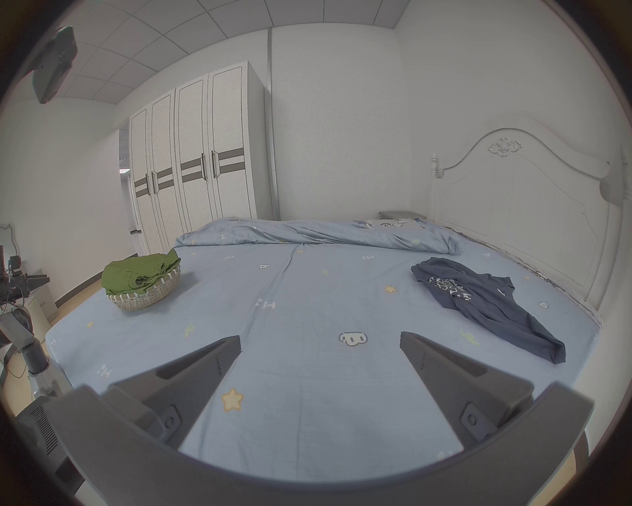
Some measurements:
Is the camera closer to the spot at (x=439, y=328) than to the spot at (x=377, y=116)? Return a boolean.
True
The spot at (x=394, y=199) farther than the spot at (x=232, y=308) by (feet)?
4.6
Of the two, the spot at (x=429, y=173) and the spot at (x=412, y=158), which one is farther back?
spot at (x=412, y=158)
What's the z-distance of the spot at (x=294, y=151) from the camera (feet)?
5.5
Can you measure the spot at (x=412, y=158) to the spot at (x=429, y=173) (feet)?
1.4
